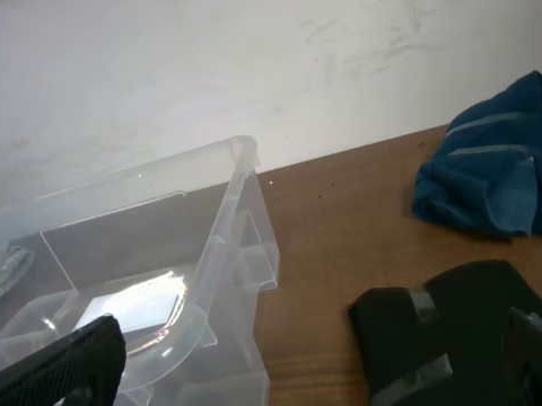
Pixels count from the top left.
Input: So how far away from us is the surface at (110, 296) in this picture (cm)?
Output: 46.6
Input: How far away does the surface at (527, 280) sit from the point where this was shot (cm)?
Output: 27.3
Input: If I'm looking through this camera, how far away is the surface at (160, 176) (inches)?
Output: 16.7
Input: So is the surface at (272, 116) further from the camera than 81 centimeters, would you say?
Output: no
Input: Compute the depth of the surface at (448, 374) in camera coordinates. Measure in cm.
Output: 18.9
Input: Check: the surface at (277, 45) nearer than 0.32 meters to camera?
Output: no
